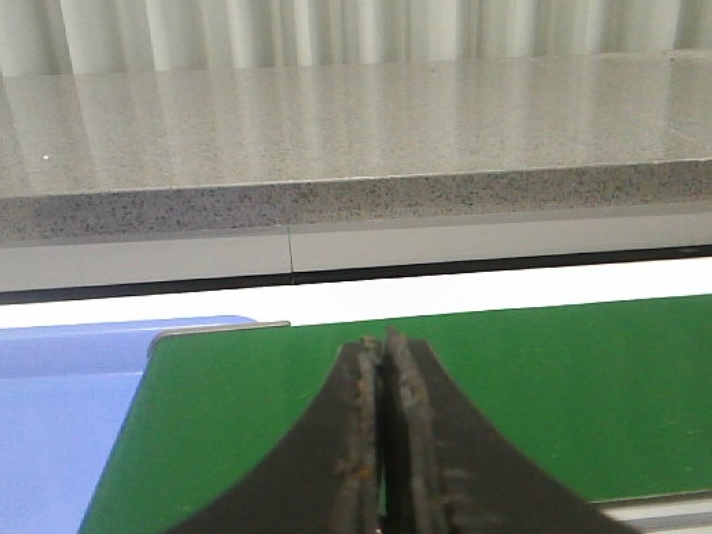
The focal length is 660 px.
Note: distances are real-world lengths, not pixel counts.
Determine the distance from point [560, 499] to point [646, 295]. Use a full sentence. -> A string stretched from point [560, 499] to point [646, 295] would measure 19.2 inches.
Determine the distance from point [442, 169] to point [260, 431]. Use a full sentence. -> A string stretched from point [442, 169] to point [260, 431] would measure 12.1 inches.
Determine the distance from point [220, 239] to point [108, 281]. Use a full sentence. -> A string stretched from point [220, 239] to point [108, 281] would measure 4.0 inches.
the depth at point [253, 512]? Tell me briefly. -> In camera coordinates, point [253, 512] has a depth of 2.7 inches.
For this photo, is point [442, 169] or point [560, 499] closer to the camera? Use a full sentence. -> Of the two, point [442, 169] and point [560, 499], the one nearest the camera is point [560, 499].
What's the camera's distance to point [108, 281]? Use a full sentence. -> The estimated depth of point [108, 281] from the camera is 22.4 inches.
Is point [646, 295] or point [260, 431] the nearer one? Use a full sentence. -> For point [646, 295] versus point [260, 431], closer to the camera is point [260, 431].
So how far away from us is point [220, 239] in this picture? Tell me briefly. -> Point [220, 239] sits 21.9 inches from the camera.
